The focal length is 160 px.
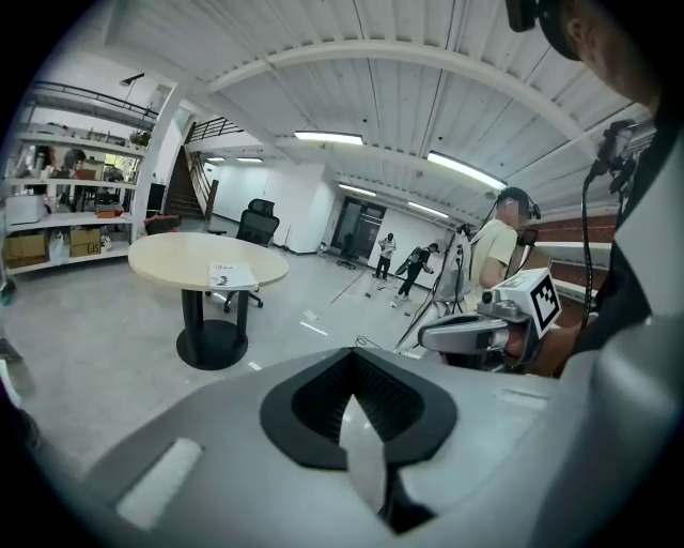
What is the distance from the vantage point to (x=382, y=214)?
4773 mm

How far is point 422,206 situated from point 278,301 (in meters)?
4.300

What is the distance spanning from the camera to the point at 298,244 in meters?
4.534

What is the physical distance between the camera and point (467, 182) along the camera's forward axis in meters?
2.346

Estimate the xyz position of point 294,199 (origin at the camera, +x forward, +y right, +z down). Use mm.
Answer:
(4355, -1487, -2099)

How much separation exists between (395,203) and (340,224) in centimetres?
184.2

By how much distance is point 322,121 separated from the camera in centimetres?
218.9

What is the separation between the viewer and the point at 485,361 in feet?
0.483

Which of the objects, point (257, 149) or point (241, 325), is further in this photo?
point (257, 149)

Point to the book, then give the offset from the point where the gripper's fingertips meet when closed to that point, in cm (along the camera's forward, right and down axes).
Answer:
[231, 276], offset (50.2, -50.0, -3.2)

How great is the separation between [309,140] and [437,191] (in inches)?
127.85

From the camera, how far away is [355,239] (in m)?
5.022

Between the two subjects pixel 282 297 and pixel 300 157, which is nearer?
pixel 282 297

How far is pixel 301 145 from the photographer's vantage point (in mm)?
2962

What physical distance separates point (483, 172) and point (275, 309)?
318.4 centimetres

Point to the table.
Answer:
(170, 257)

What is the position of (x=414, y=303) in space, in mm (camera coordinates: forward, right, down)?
(3813, 1708, 792)

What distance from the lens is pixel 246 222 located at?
1709 millimetres

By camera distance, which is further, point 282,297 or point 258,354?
point 282,297
